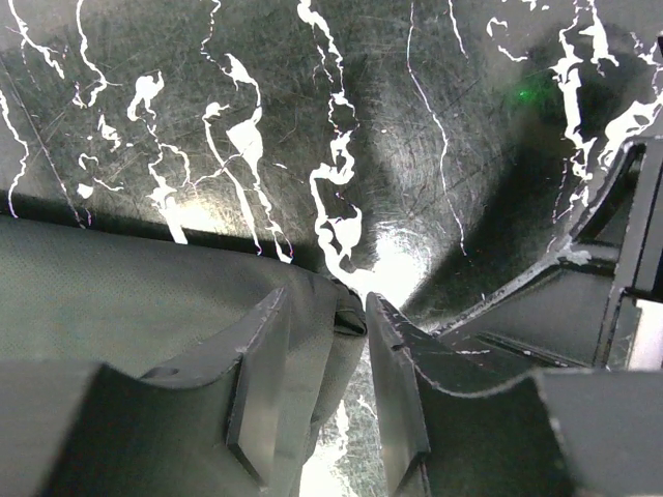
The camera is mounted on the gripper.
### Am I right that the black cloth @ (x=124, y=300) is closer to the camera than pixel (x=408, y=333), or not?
no

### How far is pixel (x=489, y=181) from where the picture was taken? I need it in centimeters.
about 18.8 centimeters

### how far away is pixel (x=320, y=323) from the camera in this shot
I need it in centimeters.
about 19.6 centimeters

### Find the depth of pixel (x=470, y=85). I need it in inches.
about 7.0 inches

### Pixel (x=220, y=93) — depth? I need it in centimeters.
about 17.7 centimeters

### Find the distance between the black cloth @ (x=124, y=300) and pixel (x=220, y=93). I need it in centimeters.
about 10.1 centimeters

